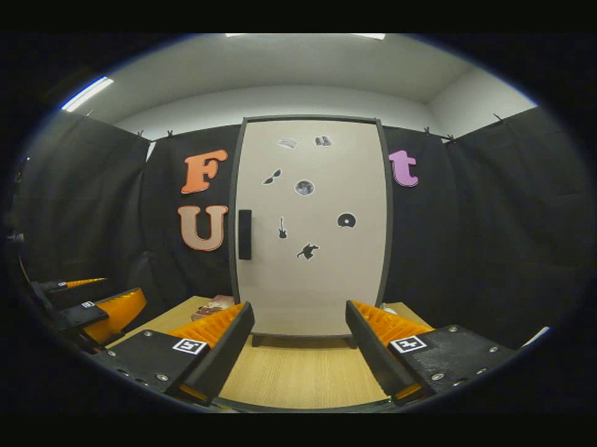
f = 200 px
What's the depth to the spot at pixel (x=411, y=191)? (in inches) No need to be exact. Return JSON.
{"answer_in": 45}
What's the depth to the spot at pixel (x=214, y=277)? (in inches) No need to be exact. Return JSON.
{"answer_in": 47}
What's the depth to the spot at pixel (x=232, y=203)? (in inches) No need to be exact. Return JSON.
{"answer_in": 20}
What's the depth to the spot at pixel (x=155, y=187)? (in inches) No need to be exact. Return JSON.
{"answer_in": 44}
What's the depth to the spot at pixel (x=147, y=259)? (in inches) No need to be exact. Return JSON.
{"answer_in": 43}
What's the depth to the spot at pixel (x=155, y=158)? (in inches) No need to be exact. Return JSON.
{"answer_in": 45}
